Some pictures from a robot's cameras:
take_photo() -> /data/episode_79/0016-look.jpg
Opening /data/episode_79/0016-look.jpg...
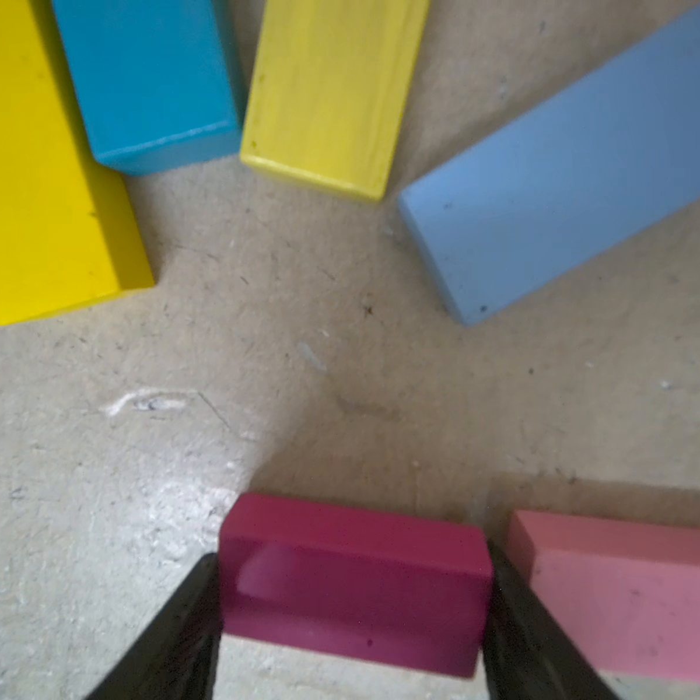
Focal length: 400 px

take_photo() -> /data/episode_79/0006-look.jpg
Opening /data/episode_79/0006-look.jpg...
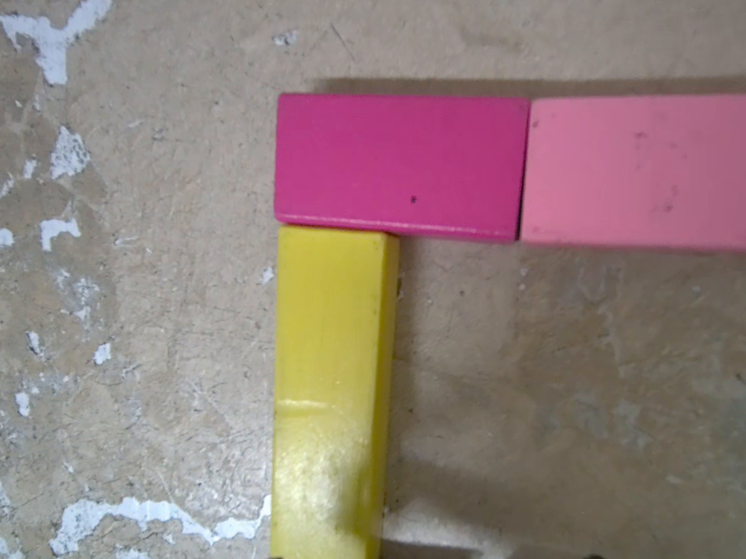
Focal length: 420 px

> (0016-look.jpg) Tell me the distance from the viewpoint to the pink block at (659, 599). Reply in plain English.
The distance from the camera to the pink block at (659, 599) is 8.7cm.
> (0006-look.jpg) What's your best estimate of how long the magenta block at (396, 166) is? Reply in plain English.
The span of the magenta block at (396, 166) along its longest direction is 6.0cm.
